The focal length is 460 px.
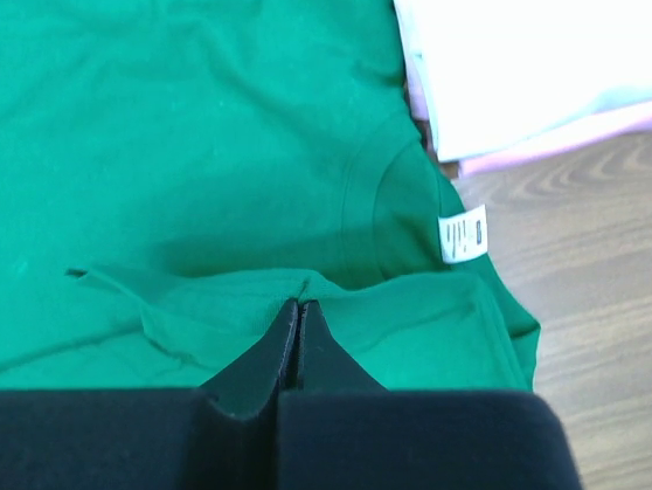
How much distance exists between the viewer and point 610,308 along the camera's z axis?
0.989 ft

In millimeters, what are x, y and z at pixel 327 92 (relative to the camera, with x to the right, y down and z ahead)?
(1, -93, 281)

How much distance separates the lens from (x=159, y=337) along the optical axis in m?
0.276

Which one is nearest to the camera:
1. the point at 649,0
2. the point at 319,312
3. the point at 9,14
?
the point at 319,312

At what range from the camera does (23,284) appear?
28.9 cm

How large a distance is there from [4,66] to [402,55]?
0.242 m

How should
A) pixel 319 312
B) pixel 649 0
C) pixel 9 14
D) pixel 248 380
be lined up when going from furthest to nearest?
1. pixel 9 14
2. pixel 649 0
3. pixel 319 312
4. pixel 248 380

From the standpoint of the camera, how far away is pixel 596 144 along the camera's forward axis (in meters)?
0.292

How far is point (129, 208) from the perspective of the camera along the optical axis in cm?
28.7

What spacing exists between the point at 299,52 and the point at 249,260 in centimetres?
13.1

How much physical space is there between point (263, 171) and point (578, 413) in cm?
26.4

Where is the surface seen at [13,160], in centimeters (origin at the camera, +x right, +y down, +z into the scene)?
(-19.6, -5.3, 28.2)

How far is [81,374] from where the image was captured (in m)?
0.295

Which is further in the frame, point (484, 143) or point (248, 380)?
point (484, 143)

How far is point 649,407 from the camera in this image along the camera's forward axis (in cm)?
30.8

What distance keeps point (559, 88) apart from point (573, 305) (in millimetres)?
149

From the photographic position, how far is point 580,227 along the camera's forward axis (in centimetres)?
29.6

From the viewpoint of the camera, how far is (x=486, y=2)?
217 mm

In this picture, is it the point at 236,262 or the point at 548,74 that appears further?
the point at 236,262

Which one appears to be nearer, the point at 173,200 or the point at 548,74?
the point at 548,74

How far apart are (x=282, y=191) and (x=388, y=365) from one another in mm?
127

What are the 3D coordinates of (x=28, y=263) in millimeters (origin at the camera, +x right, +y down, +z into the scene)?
(-190, 12, 288)

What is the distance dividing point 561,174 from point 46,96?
1.071ft
